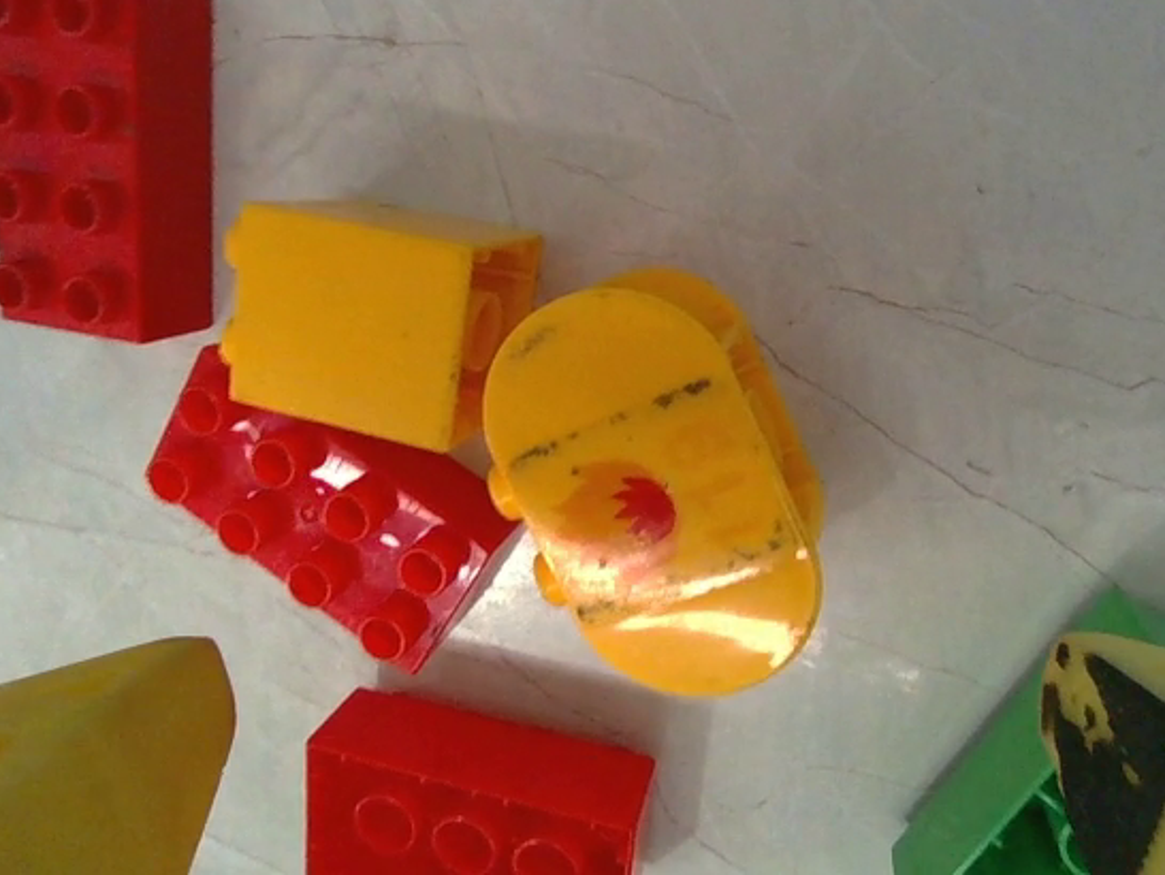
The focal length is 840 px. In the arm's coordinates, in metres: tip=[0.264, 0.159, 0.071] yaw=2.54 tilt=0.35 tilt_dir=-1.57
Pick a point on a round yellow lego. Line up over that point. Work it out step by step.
Round yellow lego: at (653, 464)
Spot straight below the gripper: (673, 578)
Error right in the picture ≈ -0.003 m
Error up in the picture ≈ 0.017 m
Picture right, in the arm's axes = (cos(yaw), sin(yaw)) = (cos(2.54), sin(2.54)) = (-0.824, 0.566)
Picture up, in the arm's axes = (-sin(yaw), cos(yaw)) = (-0.566, -0.824)
Move = error right × picture right + error up × picture up = -0.003 × (-0.824, 0.566) + 0.017 × (-0.566, -0.824) = (-0.007, -0.016) m
Goal = tip + move = (0.264, 0.159) + (-0.007, -0.016) = (0.257, 0.143) m
Length of the move = √((-0.007)² + (-0.016)²) = 0.017 m
Lined up to begin with (within 0.02 m)? 0.017 < 0.02, so yes
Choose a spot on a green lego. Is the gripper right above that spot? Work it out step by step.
Green lego: at (995, 820)
Spot straight below the gripper: (673, 578)
Error right in the picture ≈ 0.048 m
Error up in the picture ≈ -0.040 m
Picture right, in the arm's axes = (cos(yaw), sin(yaw)) = (cos(2.54), sin(2.54)) = (-0.824, 0.566)
Picture up, in the arm's axes = (-sin(yaw), cos(yaw)) = (-0.566, -0.824)
Move = error right × picture right + error up × picture up = 0.048 × (-0.824, 0.566) + (-0.040) × (-0.566, -0.824) = (-0.017, 0.060) m
Goal = tip + move = (0.264, 0.159) + (-0.017, 0.060) = (0.247, 0.219) m
Length of the move = √((-0.017)² + 0.060²) = 0.062 m
Lined up (within 0.02 m)? 0.062 ≥ 0.02, so no
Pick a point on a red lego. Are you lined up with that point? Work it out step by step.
Red lego: at (99, 52)
Spot straight below the gripper: (673, 578)
Error right in the picture ≈ -0.100 m
Error up in the picture ≈ 0.080 m
Picture right, in the arm's axes = (cos(yaw), sin(yaw)) = (cos(2.54), sin(2.54)) = (-0.824, 0.566)
Picture up, in the arm's axes = (-sin(yaw), cos(yaw)) = (-0.566, -0.824)
Move = error right × picture right + error up × picture up = -0.100 × (-0.824, 0.566) + 0.080 × (-0.566, -0.824) = (0.037, -0.123) m
Goal = tip + move = (0.264, 0.159) + (0.037, -0.123) = (0.301, 0.036) m
Length of the move = √(0.037² + (-0.123)²) = 0.128 m
Lined up (within 0.02 m)? 0.128 ≥ 0.02, so no
